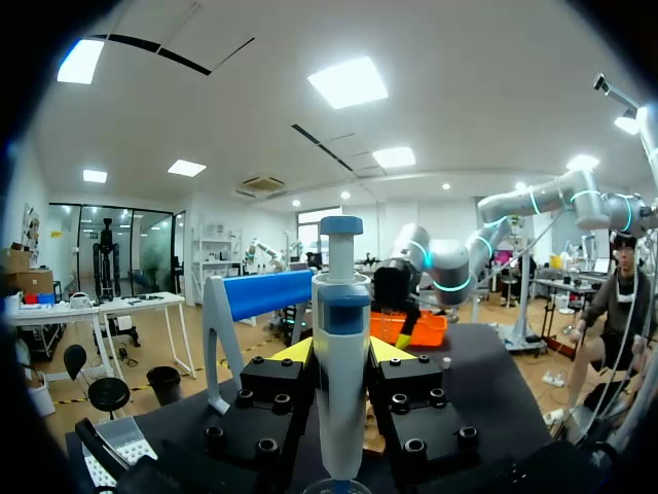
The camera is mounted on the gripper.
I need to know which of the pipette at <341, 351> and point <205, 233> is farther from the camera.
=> point <205, 233>
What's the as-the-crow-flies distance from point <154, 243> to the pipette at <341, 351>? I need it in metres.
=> ~6.09m
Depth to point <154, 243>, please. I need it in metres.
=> ~4.01m
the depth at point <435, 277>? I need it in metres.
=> ~0.50m
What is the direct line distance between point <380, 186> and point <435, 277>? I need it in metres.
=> ~4.33m
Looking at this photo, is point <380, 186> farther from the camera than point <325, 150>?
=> yes
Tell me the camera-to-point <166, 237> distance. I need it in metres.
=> ~4.30m
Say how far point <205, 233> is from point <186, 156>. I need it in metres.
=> ~2.00m
